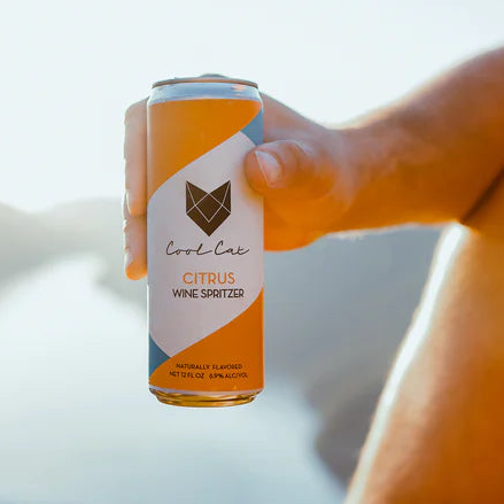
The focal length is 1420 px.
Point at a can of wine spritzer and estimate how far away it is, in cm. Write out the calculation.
Location: (204, 241)
Edges: (202, 76), (204, 404)
Size in the image = sqrt((204 - 202)^2 + (404 - 76)^2) = 328 px
Actual size ≈ 17.7 cm
Distance from the camera = focal length * actual size / size in the image = 1420 * 17.7 / 328 = 76.6 cm
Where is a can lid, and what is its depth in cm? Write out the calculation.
Location: (204, 78)
Edges: (154, 82), (255, 80)
Size in the image = sqrt((255 - 154)^2 + (82 - 80)^2) = 101 px
Actual size ≈ 5.4 cm
Distance from the camera = focal length * actual size / size in the image = 1420 * 5.4 / 101 = 75.9 cm
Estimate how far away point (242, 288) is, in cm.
76.5
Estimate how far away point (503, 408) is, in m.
0.808
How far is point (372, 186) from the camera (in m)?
0.834
